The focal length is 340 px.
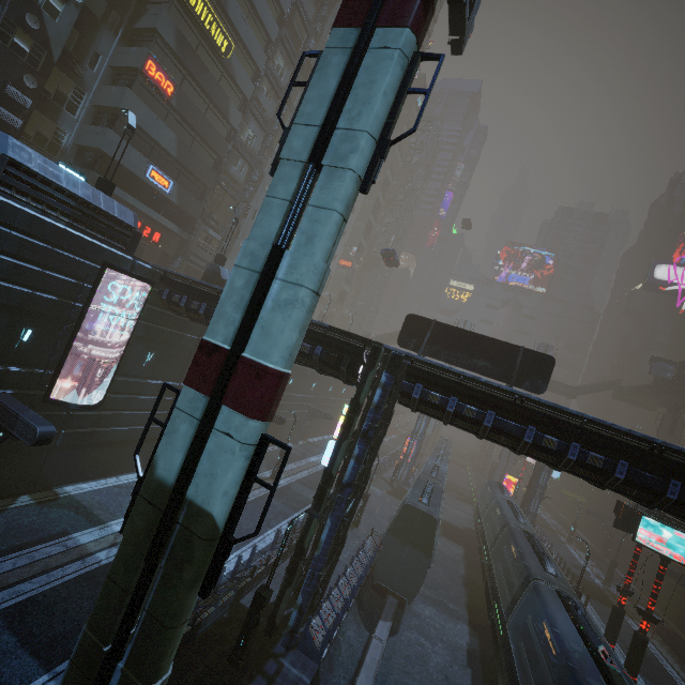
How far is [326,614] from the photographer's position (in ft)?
48.4

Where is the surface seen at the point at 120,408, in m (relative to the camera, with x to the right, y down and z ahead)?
(-12.06, 3.57, 18.59)

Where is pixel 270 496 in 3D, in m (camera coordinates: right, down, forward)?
(-1.44, 3.06, 6.82)

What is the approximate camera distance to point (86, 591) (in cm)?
1220

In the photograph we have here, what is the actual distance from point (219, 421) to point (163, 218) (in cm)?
2642

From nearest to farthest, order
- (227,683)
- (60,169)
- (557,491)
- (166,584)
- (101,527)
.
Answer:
(166,584) → (227,683) → (60,169) → (101,527) → (557,491)

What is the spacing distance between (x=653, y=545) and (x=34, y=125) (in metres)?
42.0

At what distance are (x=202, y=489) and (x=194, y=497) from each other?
252 mm

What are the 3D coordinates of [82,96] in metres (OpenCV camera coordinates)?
(-17.48, -16.54, 23.06)

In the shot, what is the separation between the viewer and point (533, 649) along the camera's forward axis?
1573cm

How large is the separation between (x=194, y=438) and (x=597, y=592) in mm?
41255

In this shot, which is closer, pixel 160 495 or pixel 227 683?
pixel 160 495

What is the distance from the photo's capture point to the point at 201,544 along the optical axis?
6734 mm

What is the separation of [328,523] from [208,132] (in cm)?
3099

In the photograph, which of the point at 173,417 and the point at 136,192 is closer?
the point at 173,417

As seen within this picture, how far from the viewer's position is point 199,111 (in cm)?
2745

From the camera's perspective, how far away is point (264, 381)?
6.91 m

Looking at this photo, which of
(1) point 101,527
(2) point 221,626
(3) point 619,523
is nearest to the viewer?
(2) point 221,626

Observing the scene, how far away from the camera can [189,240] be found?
31641 millimetres

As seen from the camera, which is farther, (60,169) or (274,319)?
(60,169)

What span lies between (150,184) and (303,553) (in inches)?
1063

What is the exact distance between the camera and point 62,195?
13.7 meters

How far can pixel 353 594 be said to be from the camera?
640 inches
